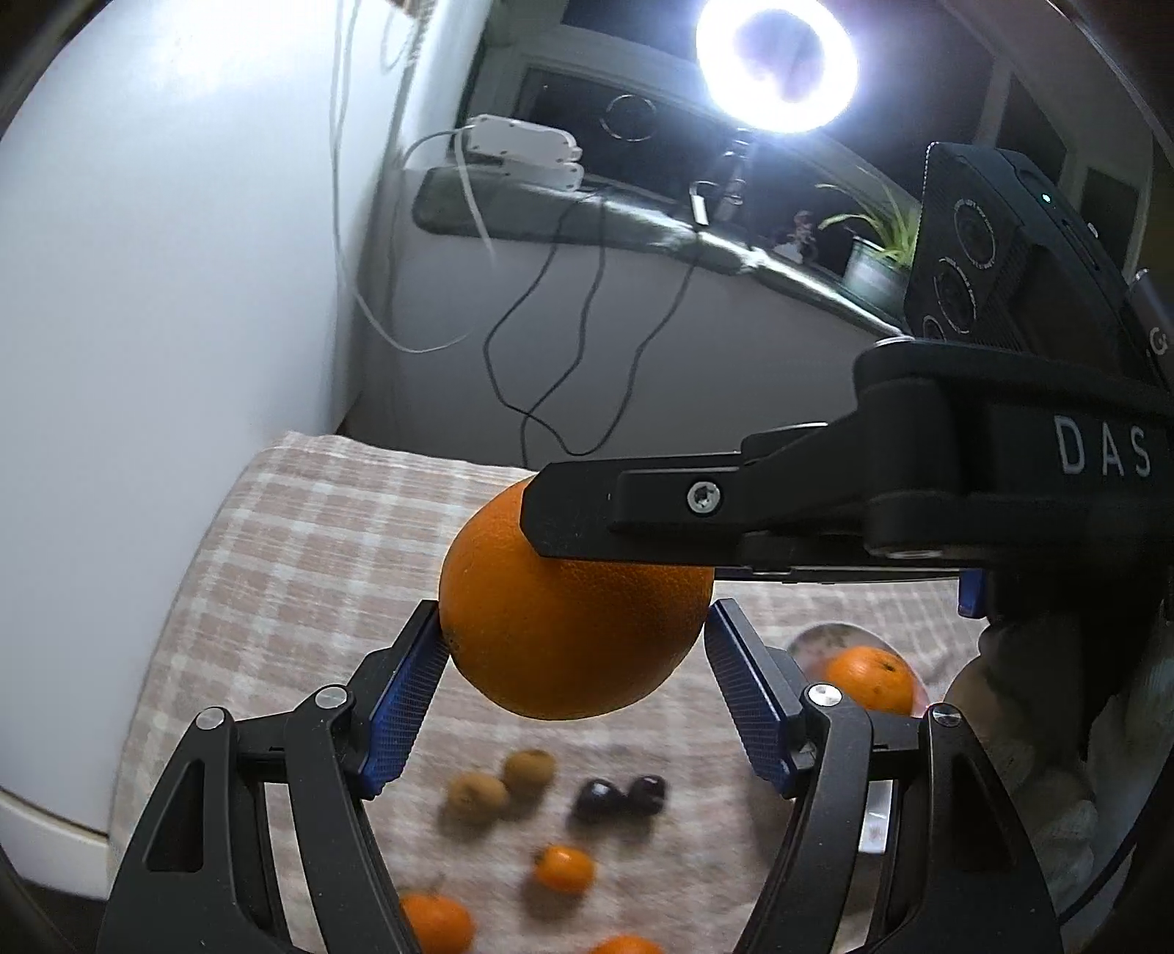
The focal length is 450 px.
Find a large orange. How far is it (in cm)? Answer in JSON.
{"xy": [552, 637], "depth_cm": 8.8}
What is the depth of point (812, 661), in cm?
26.7
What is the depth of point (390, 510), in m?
0.298
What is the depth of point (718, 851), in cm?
17.5
